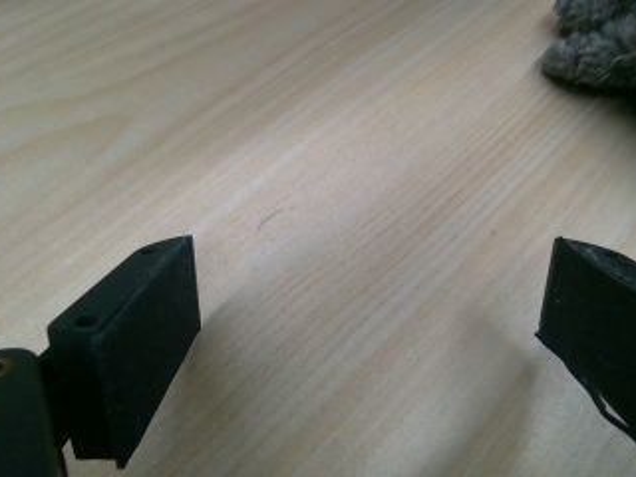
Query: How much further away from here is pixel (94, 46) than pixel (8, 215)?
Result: roughly 3.4 cm
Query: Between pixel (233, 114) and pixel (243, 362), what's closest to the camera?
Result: pixel (243, 362)
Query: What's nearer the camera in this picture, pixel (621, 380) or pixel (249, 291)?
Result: pixel (621, 380)
